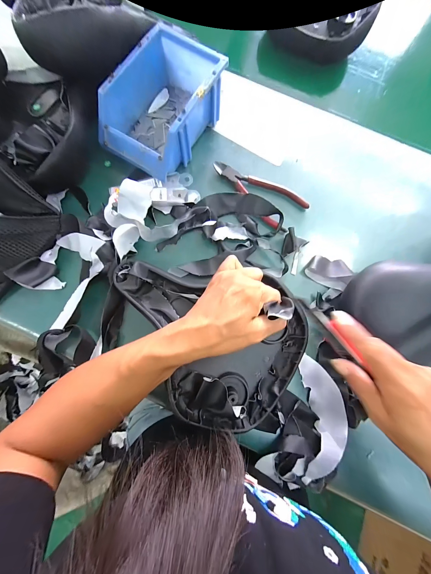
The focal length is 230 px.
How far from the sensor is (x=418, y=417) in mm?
180

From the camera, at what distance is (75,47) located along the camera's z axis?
28.6 centimetres

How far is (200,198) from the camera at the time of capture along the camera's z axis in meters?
0.34

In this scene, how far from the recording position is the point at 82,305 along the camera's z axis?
1.033 feet

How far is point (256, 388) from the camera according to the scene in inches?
10.53

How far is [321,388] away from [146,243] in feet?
1.03

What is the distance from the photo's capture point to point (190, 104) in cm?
29.4

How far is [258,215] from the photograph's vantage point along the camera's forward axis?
337 millimetres

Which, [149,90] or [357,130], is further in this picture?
[357,130]

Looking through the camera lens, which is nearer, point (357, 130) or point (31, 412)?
point (31, 412)

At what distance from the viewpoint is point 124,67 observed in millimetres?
305

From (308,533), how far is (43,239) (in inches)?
16.09

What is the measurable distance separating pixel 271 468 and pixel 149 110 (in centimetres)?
55.6

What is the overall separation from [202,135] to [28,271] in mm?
333

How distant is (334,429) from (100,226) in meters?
0.42

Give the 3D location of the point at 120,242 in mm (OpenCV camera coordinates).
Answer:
(-131, -61, 310)

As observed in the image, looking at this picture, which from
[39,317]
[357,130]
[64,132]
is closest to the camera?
[64,132]

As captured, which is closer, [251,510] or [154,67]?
[251,510]

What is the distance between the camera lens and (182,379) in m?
0.25

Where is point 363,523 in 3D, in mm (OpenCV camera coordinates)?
(602, 965, 916)

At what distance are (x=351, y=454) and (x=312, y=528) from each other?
0.801ft

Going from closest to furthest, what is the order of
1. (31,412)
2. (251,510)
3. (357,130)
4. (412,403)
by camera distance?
(251,510), (412,403), (31,412), (357,130)

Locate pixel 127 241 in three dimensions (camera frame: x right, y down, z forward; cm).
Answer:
(-12.3, -6.4, 31.6)
